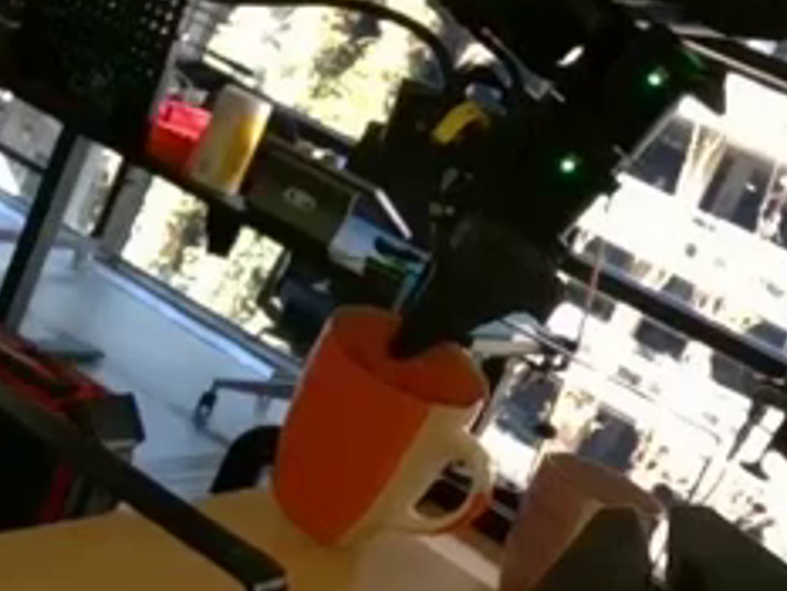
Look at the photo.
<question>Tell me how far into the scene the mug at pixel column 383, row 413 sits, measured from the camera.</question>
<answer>Estimated at 0.546 meters.</answer>
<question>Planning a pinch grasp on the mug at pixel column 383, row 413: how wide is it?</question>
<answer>About 0.095 meters, judging by the image.</answer>
